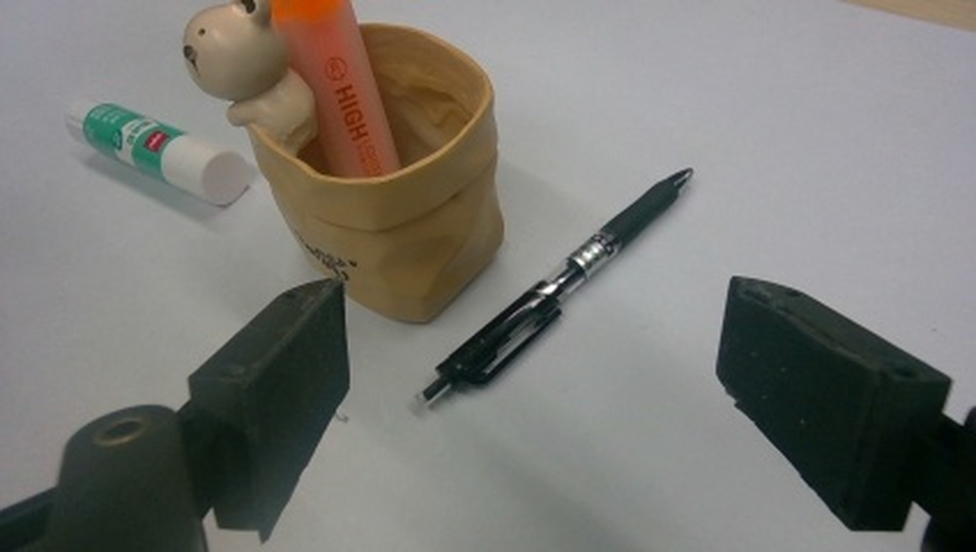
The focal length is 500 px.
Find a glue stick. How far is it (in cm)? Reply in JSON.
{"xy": [178, 157], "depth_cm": 21.6}
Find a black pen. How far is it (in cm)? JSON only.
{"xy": [486, 353], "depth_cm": 17.0}
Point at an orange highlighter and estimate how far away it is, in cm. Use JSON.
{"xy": [316, 24], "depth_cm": 14.5}
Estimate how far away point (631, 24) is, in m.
0.296
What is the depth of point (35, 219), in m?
0.231
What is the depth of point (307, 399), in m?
0.082
